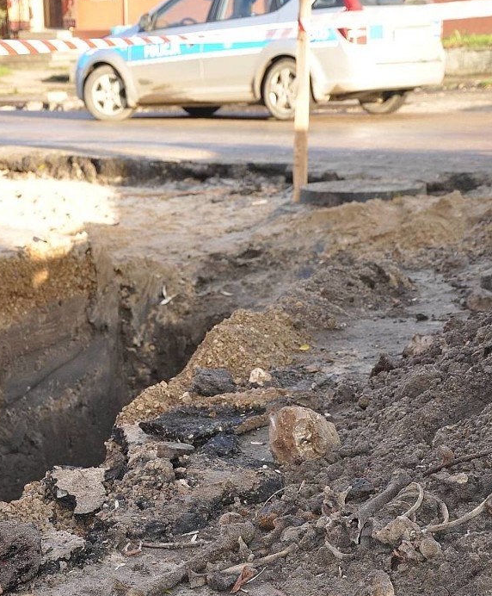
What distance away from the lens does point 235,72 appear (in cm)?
2491

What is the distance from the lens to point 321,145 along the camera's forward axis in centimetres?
1977

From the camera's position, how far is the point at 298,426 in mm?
7114

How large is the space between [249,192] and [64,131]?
26.1 feet

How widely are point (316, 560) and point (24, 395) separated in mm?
5598

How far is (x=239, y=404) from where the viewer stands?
8552 millimetres

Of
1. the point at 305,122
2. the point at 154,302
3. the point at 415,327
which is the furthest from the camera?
the point at 305,122

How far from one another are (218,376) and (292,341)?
3.47ft

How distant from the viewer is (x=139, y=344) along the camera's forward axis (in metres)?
12.5

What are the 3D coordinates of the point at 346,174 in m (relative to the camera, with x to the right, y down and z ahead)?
(0.86, -1.06, 16.32)

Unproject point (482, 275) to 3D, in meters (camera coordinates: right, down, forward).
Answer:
(1.45, -0.14, 11.63)

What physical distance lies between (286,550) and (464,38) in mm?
30236

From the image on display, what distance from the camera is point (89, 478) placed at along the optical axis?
7557 millimetres

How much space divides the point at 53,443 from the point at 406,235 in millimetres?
3487

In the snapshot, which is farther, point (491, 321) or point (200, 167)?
point (200, 167)

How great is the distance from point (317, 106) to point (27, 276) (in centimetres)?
1792

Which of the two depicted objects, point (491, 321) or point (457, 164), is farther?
point (457, 164)

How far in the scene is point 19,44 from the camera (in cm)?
1658

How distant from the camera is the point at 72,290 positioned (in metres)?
11.6

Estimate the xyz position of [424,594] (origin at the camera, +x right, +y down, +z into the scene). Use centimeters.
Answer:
(47, 77, 493)

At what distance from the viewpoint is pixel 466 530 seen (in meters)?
5.24

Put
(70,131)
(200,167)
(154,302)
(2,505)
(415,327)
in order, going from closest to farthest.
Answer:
(2,505) → (415,327) → (154,302) → (200,167) → (70,131)

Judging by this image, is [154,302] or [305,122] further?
[305,122]
